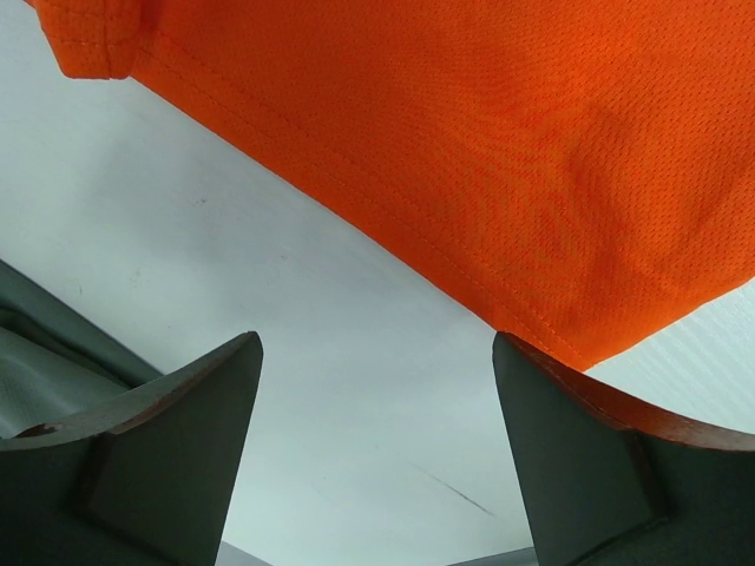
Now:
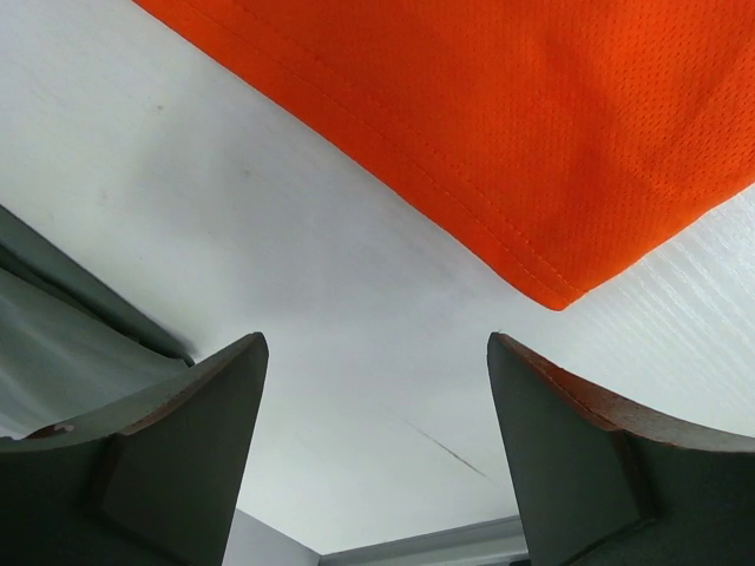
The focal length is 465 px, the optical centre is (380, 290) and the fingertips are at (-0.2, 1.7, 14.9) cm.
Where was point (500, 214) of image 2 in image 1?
[525, 301]
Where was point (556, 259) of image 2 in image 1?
[574, 340]
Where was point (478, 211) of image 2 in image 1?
[504, 298]
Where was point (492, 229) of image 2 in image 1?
[516, 313]
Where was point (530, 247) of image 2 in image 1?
[550, 329]
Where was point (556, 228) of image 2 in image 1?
[575, 315]
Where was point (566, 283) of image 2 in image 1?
[581, 358]
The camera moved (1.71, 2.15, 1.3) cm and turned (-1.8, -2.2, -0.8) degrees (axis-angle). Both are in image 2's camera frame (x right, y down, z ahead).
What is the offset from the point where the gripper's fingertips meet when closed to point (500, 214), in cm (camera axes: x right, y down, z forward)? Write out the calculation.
In image 1: (525, 301)
Lens distortion: small
Corrected for the turn = (525, 301) rotated by (1.8, 2.2, 0.8) degrees = (545, 289)
Shift in y = 289 - 214 = 75 px
Pixels from centre = 289 - 290 = -1 px
Depth = (focal length · move down - pixels from centre · move ahead) / shift = (465 · 2.15 - (-1) · 1.3) / 75 = (999.75 - (-1.3)) / 75 = 1001.05 / 75 = 13.3 cm
Right of the camera = (x - centre x) · depth / focal length = (500 - 380) · 13.3 / 465 = 3.4 cm
Down from the camera = (y - centre y) · depth / focal length = (214 - 290) · 13.3 / 465 = -2.2 cm
From the fingertips = (right, down, depth) - fingertips = (3.4, -2.2, 13.3) - (-0.2, 1.7, 14.9) = (3.6, -3.9, -1.6) cm
Between the fingers? no
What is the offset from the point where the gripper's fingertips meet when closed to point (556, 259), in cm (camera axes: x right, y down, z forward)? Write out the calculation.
In image 1: (574, 340)
Lens distortion: small
Corrected for the turn = (574, 340) rotated by (1.8, 2.2, 0.8) degrees = (594, 329)
Shift in y = 329 - 259 = 70 px
Pixels from centre = 329 - 290 = 39 px
Depth = (focal length · move down - pixels from centre · move ahead) / shift = (465 · 2.15 - 39 · 1.3) / 70 = (999.75 - 50.7) / 70 = 949.05 / 70 = 13.6 cm
Right of the camera = (x - centre x) · depth / focal length = (556 - 380) · 13.6 / 465 = 5.1 cm
Down from the camera = (y - centre y) · depth / focal length = (259 - 290) · 13.6 / 465 = -0.9 cm
From the fingertips = (right, down, depth) - fingertips = (5.1, -0.9, 13.6) - (-0.2, 1.7, 14.9) = (5.3, -2.6, -1.3) cm
Between the fingers? no
